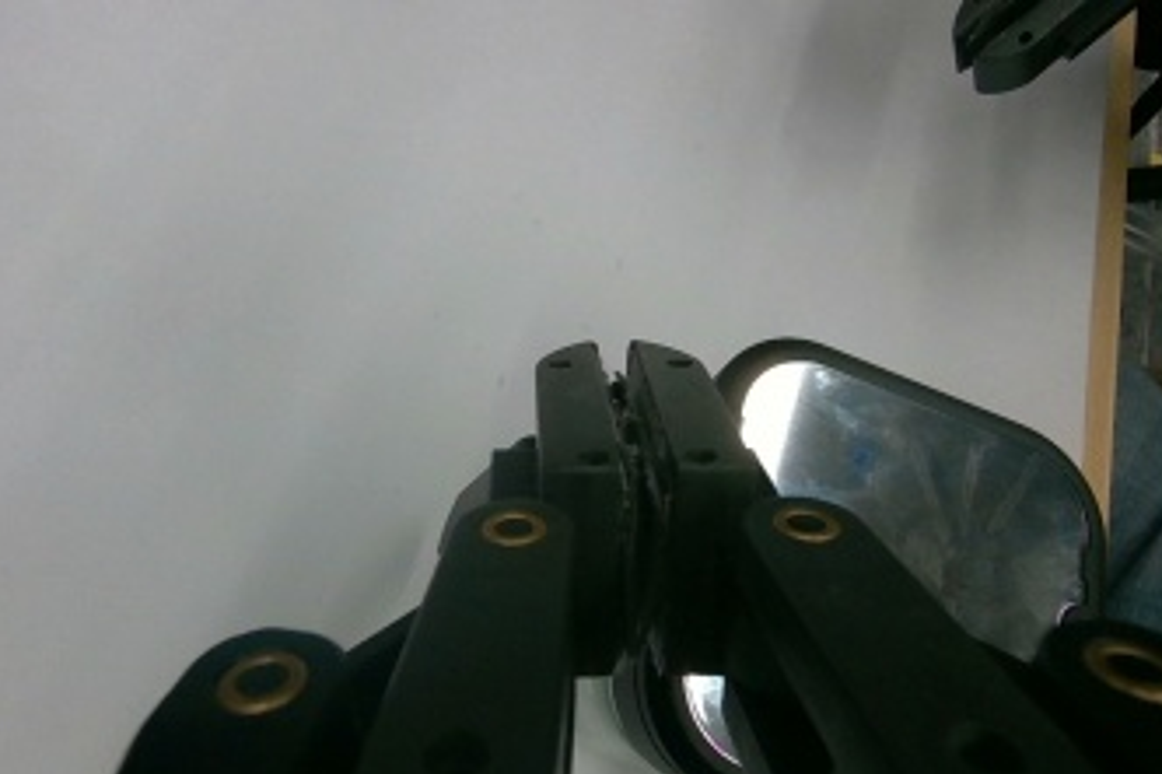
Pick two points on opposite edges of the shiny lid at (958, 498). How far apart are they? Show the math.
Physical size ≈ 7.2 cm
Opposite edges: (752, 348), (1096, 600)
Apparent size = √((1096 - 752)² + (600 - 348)²) = 426 px
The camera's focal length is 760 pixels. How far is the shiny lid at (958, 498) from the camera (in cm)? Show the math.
Depth = focal length · physical size / apparent size = 760 · 7.2 / 426 = 12.8 cm
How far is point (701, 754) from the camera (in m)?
0.095
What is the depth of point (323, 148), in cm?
22.2
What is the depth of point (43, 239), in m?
0.196
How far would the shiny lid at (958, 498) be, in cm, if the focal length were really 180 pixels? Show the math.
Depth = focal length · physical size / apparent size = 180 · 7.2 / 426 = 3.0 cm
